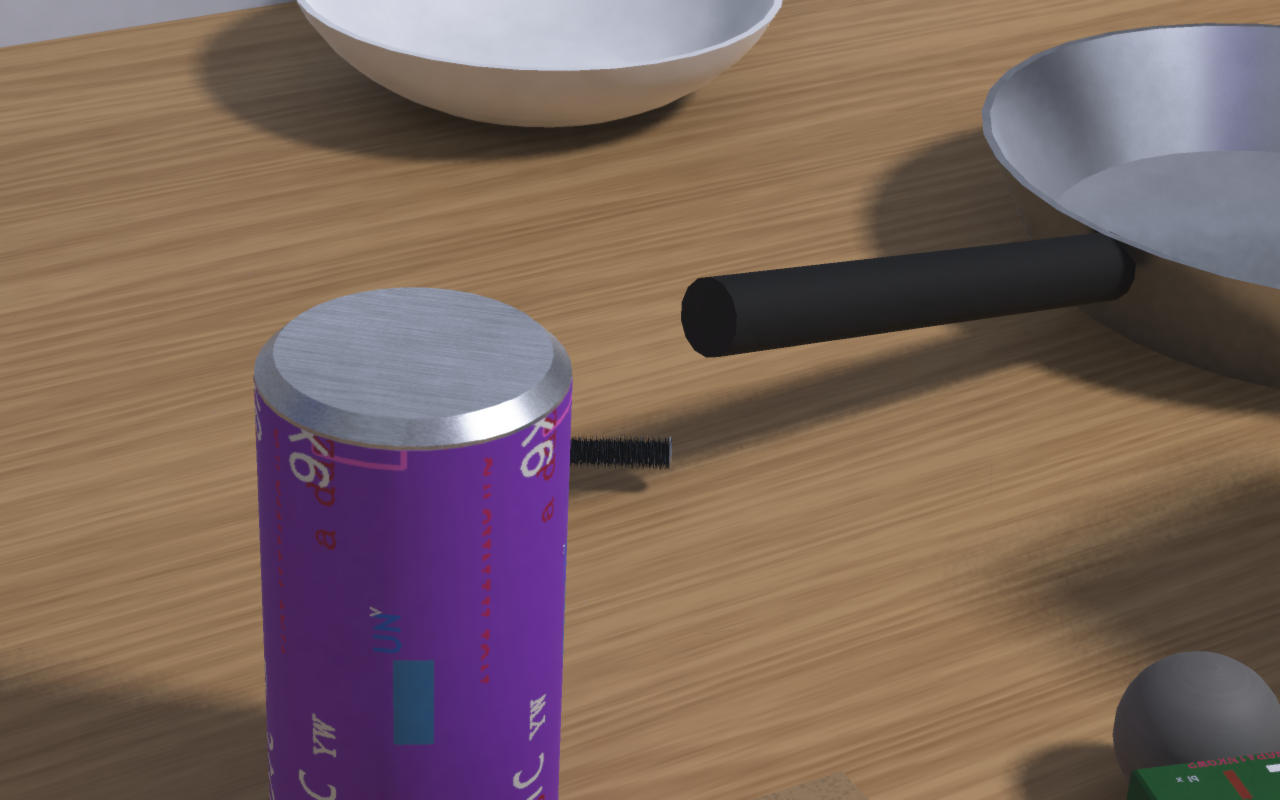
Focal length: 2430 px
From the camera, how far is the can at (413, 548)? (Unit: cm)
49.0 centimeters.
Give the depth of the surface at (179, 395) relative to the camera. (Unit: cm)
73.2 centimeters.
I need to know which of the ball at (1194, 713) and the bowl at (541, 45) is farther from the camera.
The bowl.
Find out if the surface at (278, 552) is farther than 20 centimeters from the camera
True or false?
True.
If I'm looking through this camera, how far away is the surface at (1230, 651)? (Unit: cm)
63.7 centimeters.
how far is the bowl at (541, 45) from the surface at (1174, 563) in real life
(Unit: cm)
41.3 centimeters.
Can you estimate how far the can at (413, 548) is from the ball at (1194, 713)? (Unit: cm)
18.7 centimeters.
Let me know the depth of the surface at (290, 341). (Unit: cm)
50.6 centimeters.
